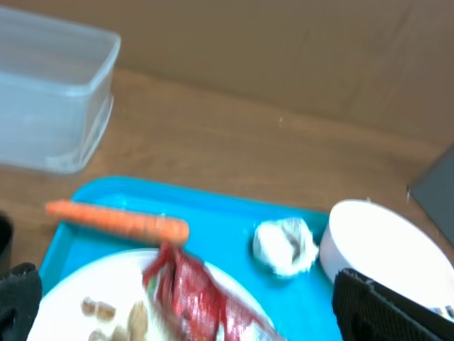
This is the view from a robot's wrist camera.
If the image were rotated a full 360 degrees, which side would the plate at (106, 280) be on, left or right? left
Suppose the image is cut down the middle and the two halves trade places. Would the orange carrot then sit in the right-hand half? yes
